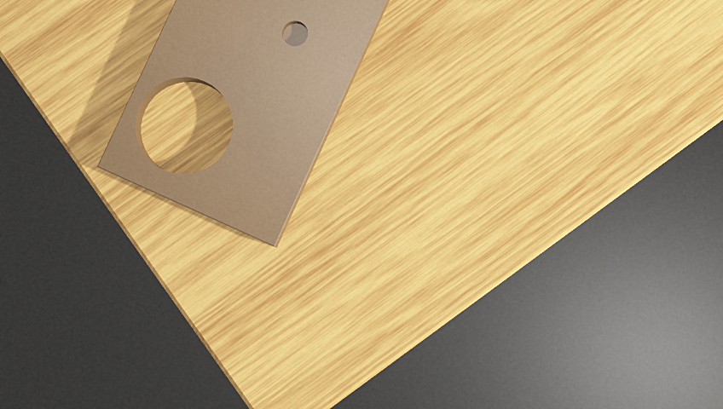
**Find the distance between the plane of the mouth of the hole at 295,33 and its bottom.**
Roughly 4 mm

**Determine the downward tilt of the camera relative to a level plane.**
Roughly 86°

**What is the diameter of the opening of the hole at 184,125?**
Roughly 42 mm

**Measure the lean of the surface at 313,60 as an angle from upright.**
Roughly 90°

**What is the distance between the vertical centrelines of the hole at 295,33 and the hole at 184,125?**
Roughly 62 mm

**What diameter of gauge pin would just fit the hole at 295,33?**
Roughly 11 mm

